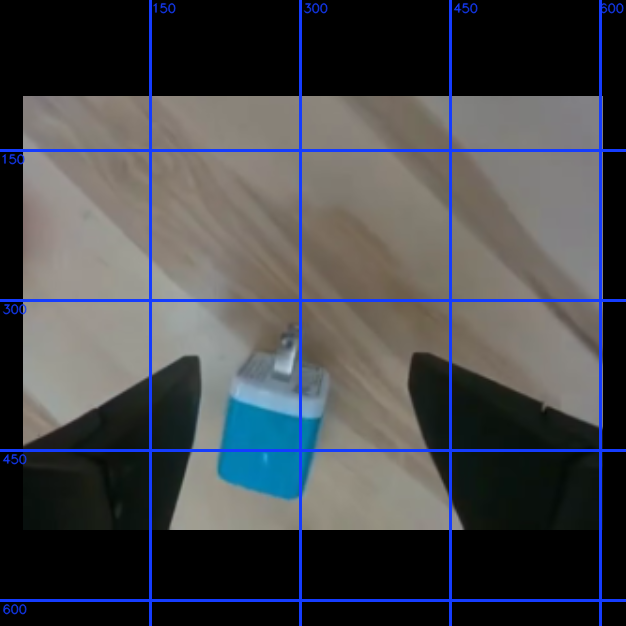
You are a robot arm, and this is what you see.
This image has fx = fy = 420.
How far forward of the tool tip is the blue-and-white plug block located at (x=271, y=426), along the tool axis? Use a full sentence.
The fingertips would draw even with the blue-and-white plug block located at (x=271, y=426) after a forward move of 1.2 in.
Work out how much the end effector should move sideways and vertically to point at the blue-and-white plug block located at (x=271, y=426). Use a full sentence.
Getting the TCP in line with the blue-and-white plug block located at (x=271, y=426) takes 0.4 in to the left and 1.5 in down.
